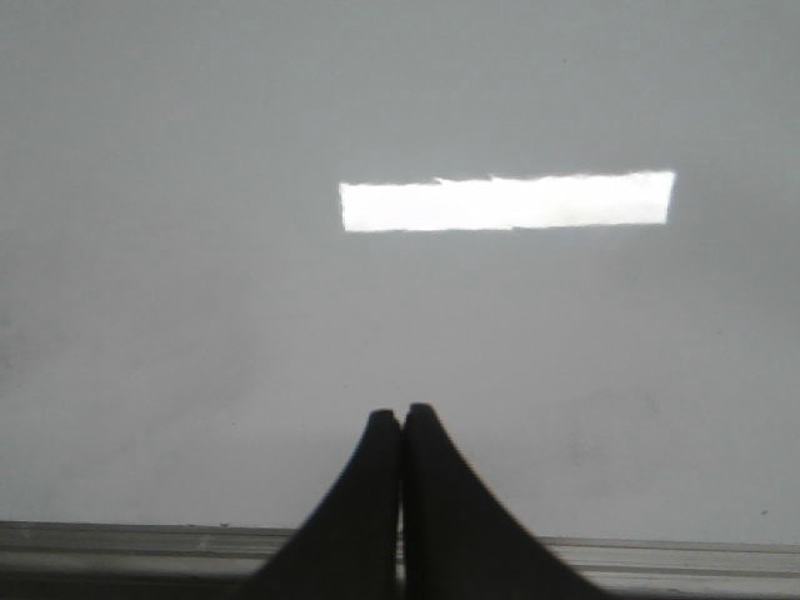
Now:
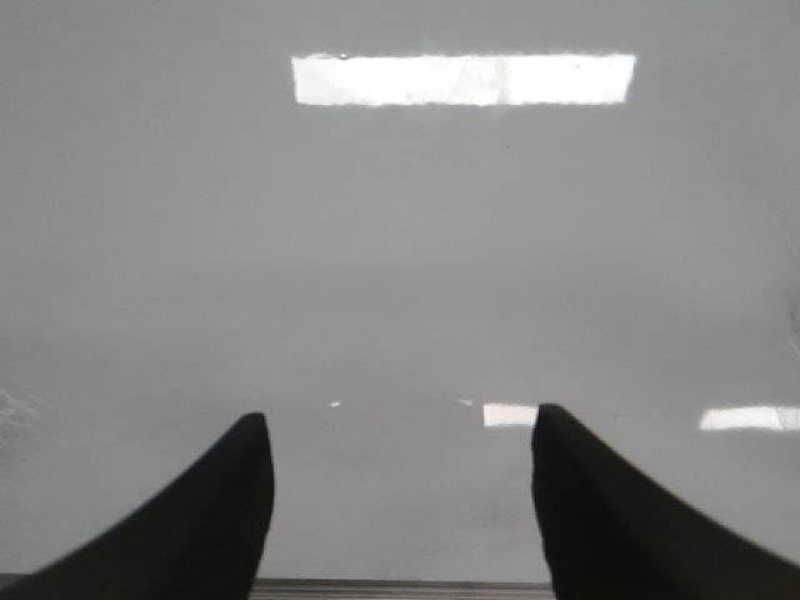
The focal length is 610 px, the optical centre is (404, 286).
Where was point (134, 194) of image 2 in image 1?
[178, 116]
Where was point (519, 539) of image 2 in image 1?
[615, 485]
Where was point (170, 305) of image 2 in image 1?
[204, 220]
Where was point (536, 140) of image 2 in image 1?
[602, 52]
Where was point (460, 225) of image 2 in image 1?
[522, 134]
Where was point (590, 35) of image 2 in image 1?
out of view
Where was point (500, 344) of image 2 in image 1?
[575, 254]
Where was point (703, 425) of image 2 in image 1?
out of view
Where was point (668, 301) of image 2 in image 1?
[773, 205]
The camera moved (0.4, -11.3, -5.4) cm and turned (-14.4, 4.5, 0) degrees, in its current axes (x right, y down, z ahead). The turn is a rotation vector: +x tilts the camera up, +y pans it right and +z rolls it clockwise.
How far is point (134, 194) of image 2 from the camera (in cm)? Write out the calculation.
In image 1: (178, 116)
Lens distortion: small
Without the rotation = (178, 116) rotated by (14.4, -4.5, 0) degrees = (92, -76)
Shift in y = -76 − 194 = -270 px
Pixels from centre = -76 − 286 = -362 px
Depth = (focal length × move down − pixels from centre × move ahead) / shift = (610 × (-11.3) − (-362) × (-5.4)) / (-270) = (-6893 − 1954.8) / (-270) = -8847.8 / (-270) = 32.8 cm
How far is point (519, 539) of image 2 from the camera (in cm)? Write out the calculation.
In image 1: (615, 485)
Lens distortion: small
Without the rotation = (615, 485) rotated by (14.4, -4.5, 0) degrees = (554, 322)
Shift in y = 322 − 539 = -217 px
Pixels from centre = 322 − 286 = 36 px
Depth = (focal length × move down − pixels from centre × move ahead) / shift = (610 × (-11.3) − 36 × (-5.4)) / (-217) = (-6893 − (-194.4)) / (-217) = -6698.6 / (-217) = 30.9 cm
